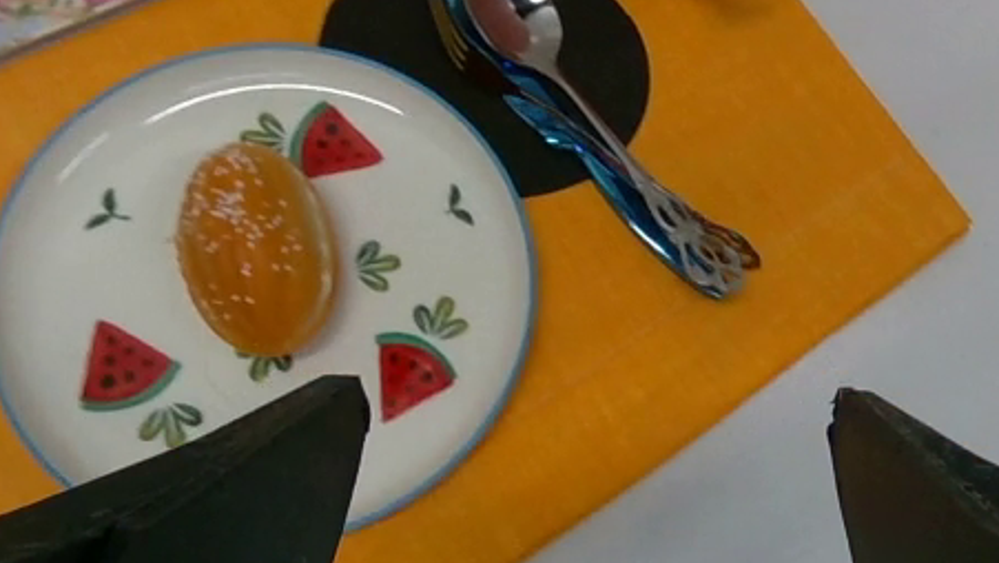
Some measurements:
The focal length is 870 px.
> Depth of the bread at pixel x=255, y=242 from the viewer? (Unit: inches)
Along the camera's viewing axis, the bread at pixel x=255, y=242 is 12 in out.
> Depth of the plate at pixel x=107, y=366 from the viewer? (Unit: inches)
Along the camera's viewing axis, the plate at pixel x=107, y=366 is 13 in out.
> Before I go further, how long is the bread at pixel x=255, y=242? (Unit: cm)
The maximum extent of the bread at pixel x=255, y=242 is roughly 8 cm.
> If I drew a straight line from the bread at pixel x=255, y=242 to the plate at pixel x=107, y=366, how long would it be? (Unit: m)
The distance separating the bread at pixel x=255, y=242 and the plate at pixel x=107, y=366 is roughly 0.08 m.
